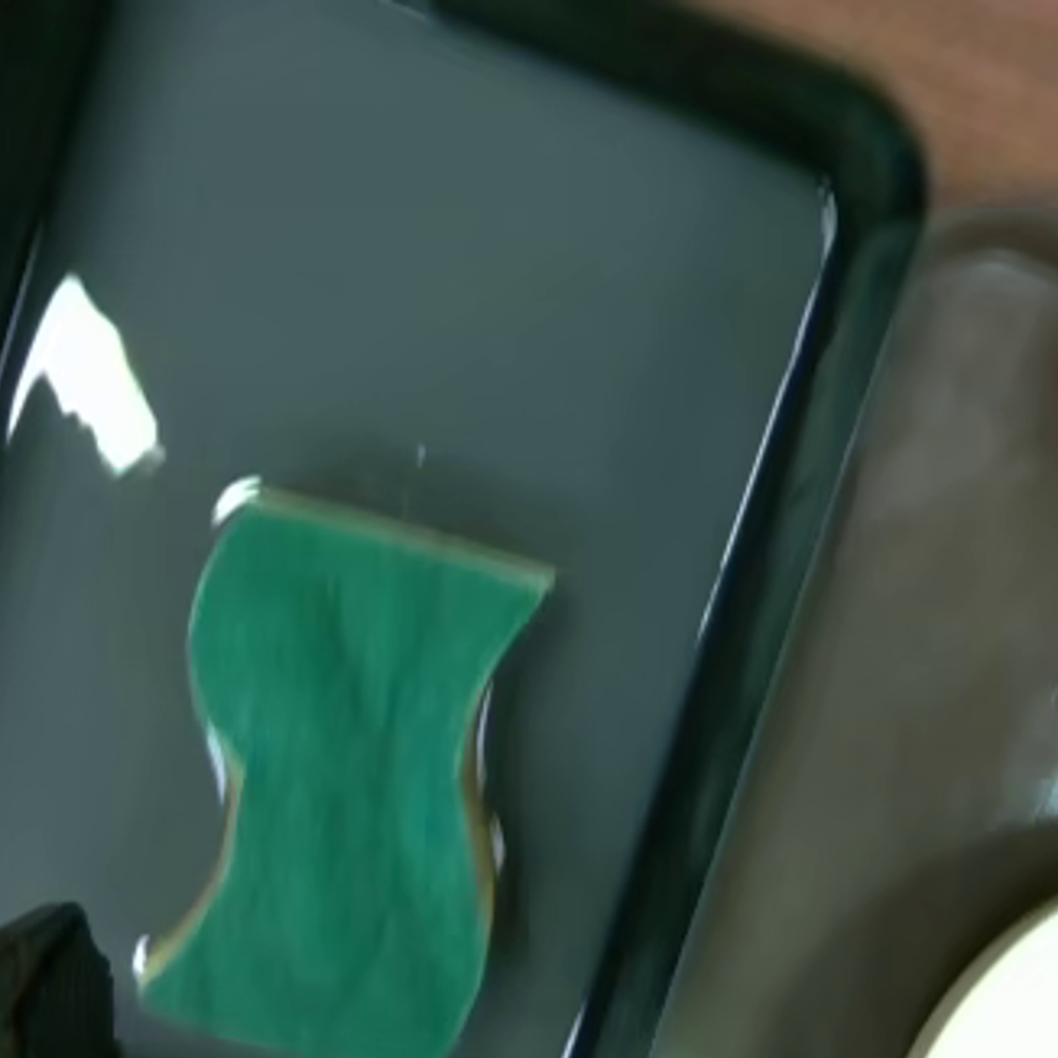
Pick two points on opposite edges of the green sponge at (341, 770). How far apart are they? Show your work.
Physical span ≈ 11.7 cm
Endpoints: (292, 1052), (385, 521)
Span in pixels = √((385 - 292)² + (1052 - 521)²) = 539 px
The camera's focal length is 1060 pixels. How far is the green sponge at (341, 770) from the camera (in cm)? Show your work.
Distance from the camera = focal length × physical span / span in pixels = 1060 × 11.7 / 539 = 23.0 cm
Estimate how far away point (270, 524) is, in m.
0.214
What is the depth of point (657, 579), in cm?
25.7
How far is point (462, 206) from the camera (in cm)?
24.3
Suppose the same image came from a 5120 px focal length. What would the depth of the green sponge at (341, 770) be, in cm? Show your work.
Distance from the camera = focal length × physical span / span in pixels = 5120 × 11.7 / 539 = 111.1 cm
